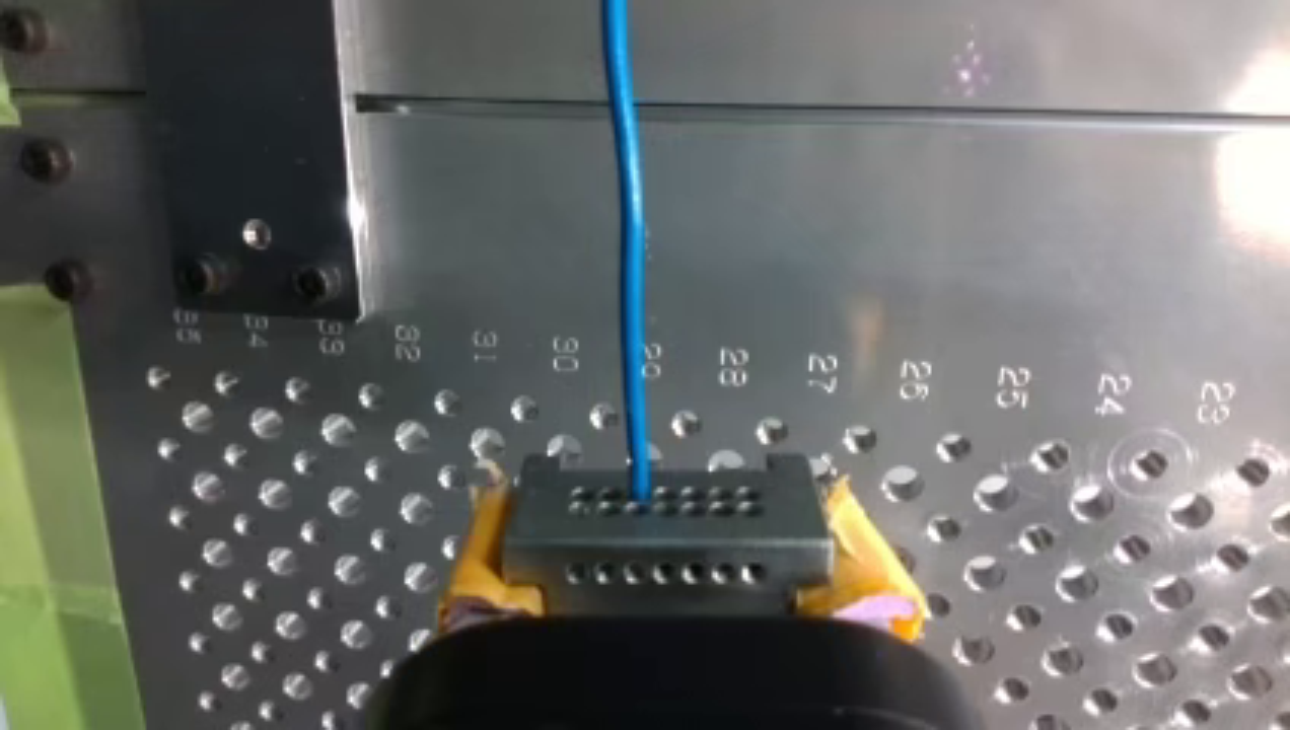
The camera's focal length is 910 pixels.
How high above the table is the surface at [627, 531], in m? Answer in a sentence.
Its height is 0.103 m.
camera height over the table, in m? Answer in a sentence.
It's 0.199 m up.
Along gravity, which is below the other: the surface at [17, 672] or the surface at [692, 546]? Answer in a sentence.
It's the surface at [17, 672].
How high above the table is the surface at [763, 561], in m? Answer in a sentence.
Its height is 0.103 m.
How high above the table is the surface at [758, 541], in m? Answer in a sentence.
It's 0.103 m up.
